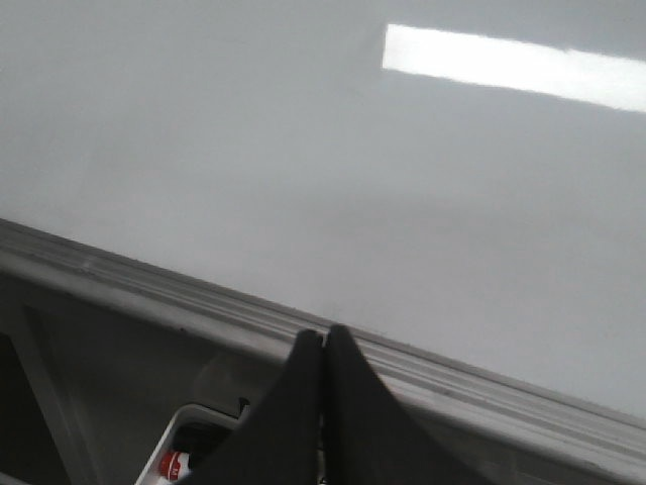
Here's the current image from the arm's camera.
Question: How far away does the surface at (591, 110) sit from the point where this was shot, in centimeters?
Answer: 16.5 centimeters

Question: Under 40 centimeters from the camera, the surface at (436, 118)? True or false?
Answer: true

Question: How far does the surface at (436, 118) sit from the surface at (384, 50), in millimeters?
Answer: 32 millimeters

